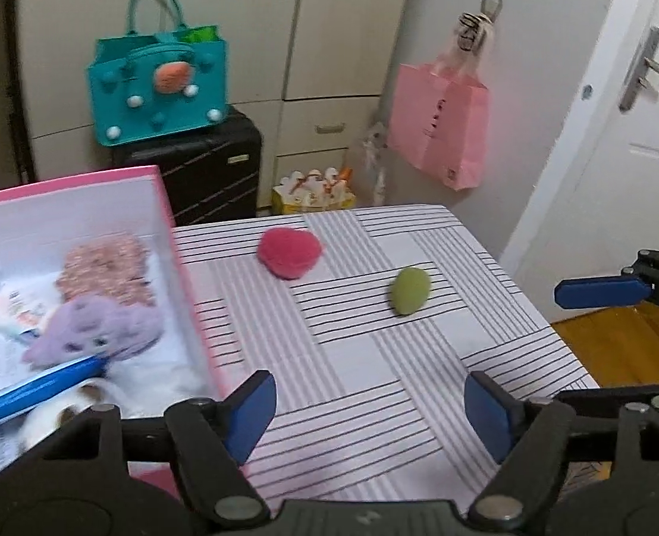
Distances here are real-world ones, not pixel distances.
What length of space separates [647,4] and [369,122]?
949 millimetres

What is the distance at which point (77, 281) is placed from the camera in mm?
350

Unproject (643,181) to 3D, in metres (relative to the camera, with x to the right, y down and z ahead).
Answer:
(0.909, -0.259, 1.044)

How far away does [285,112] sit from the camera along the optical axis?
4.042ft

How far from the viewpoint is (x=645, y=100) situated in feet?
2.677

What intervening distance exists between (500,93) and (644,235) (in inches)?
32.57

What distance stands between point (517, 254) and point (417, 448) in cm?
85.4

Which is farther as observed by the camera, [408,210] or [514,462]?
[408,210]

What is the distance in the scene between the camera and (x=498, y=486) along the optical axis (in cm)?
6.2

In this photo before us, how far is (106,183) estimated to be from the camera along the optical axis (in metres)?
0.369

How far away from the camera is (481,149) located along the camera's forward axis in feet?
3.278

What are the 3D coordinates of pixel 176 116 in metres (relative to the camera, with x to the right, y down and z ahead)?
(-0.332, -0.325, 0.879)

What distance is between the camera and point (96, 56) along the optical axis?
0.763 meters

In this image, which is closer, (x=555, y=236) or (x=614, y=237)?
(x=555, y=236)

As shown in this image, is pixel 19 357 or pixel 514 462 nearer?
pixel 514 462

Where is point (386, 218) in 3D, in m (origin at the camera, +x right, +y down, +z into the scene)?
(0.075, -0.066, 0.583)

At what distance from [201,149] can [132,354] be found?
0.691m

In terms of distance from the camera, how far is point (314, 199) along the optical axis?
1.344 m

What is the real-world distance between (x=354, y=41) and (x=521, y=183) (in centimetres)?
63.6

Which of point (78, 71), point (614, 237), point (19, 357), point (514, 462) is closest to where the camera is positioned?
point (514, 462)

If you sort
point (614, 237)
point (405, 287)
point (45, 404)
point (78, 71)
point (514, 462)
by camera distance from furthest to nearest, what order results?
point (614, 237) > point (78, 71) > point (405, 287) > point (45, 404) > point (514, 462)

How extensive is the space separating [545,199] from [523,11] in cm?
45.1

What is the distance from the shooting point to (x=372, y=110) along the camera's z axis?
1.382 metres
